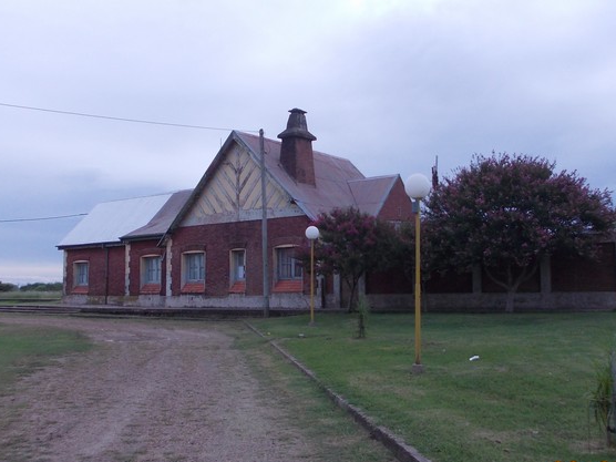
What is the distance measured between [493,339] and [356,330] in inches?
167

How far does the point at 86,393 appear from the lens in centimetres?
1003

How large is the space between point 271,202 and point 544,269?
13.0 meters

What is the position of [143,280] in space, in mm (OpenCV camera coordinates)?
(-9822, 2981, 38956)

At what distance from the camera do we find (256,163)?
31.4 meters

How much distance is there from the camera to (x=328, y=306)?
28573 millimetres

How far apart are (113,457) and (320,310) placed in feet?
70.5

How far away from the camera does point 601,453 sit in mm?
5423

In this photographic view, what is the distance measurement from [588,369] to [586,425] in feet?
11.1

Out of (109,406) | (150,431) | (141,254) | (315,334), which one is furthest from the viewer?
(141,254)

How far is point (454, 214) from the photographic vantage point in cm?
2107

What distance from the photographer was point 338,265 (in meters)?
23.0

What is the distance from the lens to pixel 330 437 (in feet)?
23.0

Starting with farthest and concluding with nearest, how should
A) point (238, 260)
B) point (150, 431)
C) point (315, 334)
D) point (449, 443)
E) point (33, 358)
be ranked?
point (238, 260)
point (315, 334)
point (33, 358)
point (150, 431)
point (449, 443)

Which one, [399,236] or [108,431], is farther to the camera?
[399,236]

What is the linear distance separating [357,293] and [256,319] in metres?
4.33

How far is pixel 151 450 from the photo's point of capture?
6660mm

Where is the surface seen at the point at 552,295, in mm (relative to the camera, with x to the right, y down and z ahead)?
(8780, 2310, 23096)

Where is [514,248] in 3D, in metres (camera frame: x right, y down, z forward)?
(6.48, 0.56, 20.19)

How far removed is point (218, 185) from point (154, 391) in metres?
23.9

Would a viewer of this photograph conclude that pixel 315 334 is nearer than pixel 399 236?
Yes

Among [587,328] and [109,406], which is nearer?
[109,406]

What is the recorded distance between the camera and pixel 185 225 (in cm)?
3500
